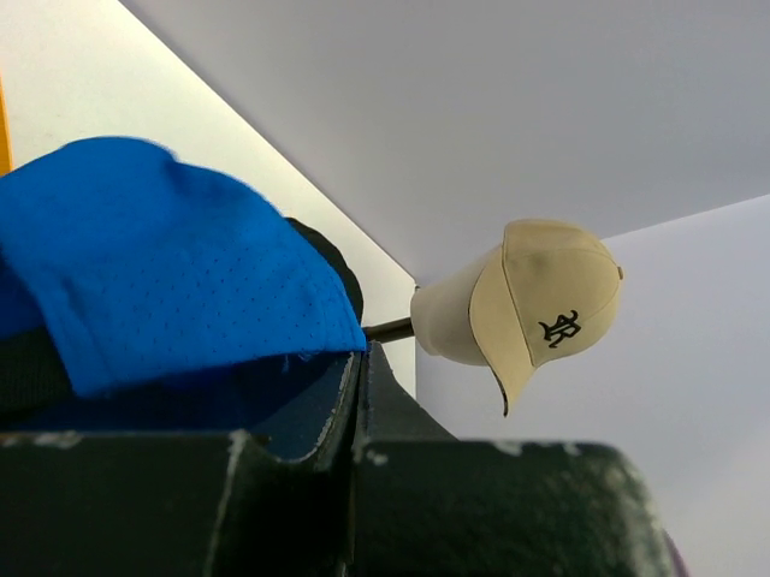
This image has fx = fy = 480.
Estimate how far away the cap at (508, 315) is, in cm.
55.4
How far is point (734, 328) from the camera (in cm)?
81.1
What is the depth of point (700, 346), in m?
0.825
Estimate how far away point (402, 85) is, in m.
0.700
